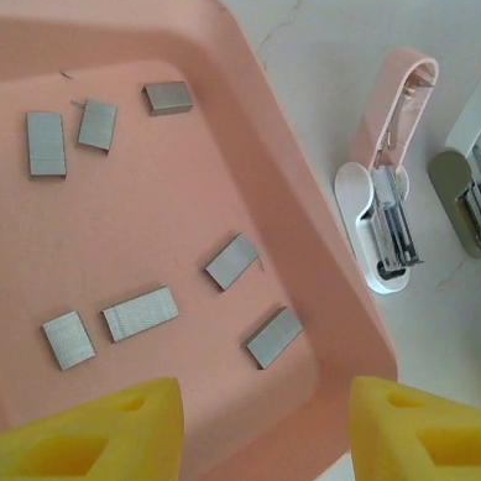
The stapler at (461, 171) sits eleven inches from the camera.
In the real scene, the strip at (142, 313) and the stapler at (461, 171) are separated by seven inches, point to point.
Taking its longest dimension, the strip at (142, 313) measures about one inch.
